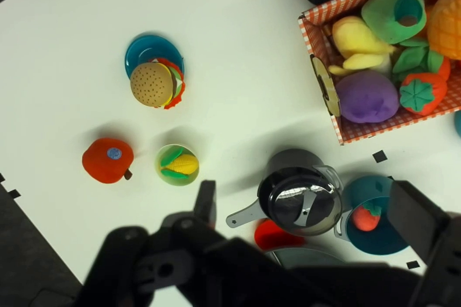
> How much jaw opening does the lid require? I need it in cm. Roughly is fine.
11
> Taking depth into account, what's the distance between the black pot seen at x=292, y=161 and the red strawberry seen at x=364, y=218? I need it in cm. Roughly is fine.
17
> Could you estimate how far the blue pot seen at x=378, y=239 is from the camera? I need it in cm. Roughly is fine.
55
